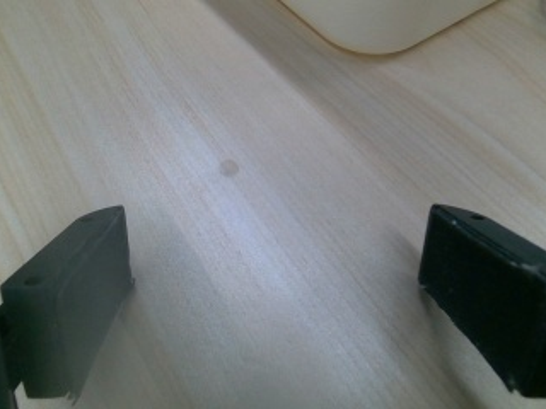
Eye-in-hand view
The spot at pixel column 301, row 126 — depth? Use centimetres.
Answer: 12.7 cm.
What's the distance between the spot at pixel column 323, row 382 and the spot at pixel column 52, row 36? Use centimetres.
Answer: 16.2 cm.
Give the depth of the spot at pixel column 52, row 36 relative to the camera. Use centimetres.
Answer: 14.5 cm.
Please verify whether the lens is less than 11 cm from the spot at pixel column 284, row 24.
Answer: No.
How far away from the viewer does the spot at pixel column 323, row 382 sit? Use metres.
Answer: 0.090 m.
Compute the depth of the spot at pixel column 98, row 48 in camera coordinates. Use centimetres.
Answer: 14.2 cm.
